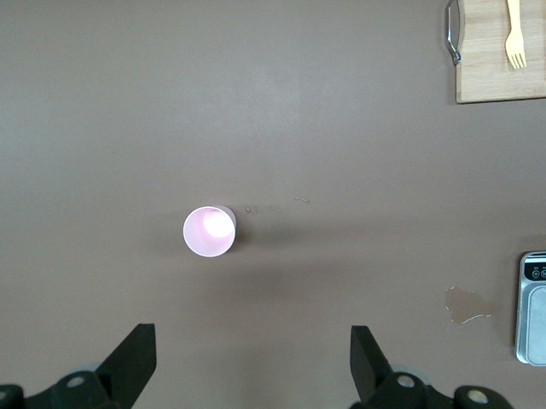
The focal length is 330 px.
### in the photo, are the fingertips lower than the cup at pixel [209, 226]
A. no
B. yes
B

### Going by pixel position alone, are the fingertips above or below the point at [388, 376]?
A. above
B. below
A

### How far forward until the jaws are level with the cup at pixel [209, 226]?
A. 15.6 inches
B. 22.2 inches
A

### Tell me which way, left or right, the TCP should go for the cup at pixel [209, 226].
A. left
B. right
A

